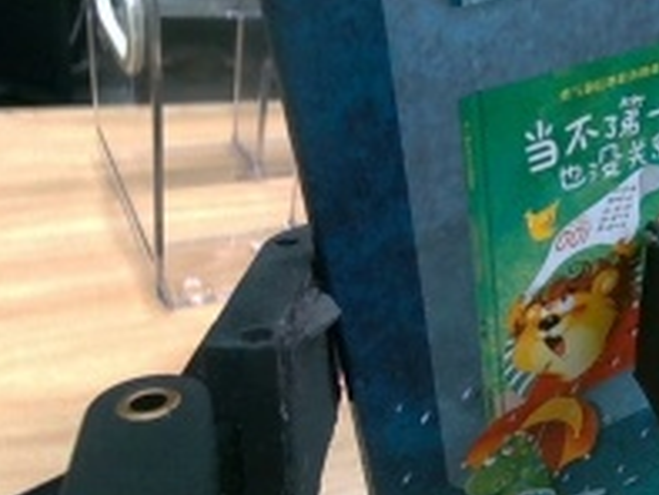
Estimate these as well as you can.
The surface at 620,275 is how far from the camera, in centimetres? Tell me briefly.
9.5cm.
which one closer to camera, the surface at 289,188 or the surface at 31,41? Tell me briefly.
Should be the surface at 289,188.
Depth estimate for the surface at 583,319, please. Use centimetres. Answer in a sentence.
I'd say 9.6cm.
Depth to the surface at 21,326, please. Use centimetres. Tell me briefly.
Around 31.5cm.
how far the surface at 583,319 from the surface at 620,275
Use centimetres. Tell me briefly.
Looks like 0.8cm.
So which is further, the surface at 235,135 or the surface at 168,229? Answer in a sentence.
The surface at 235,135, it's more distant.
Find the real distance, not the image one, between the surface at 168,229 and the surface at 289,188. Use centimetres. Tell me briefly.
7.7cm or so.
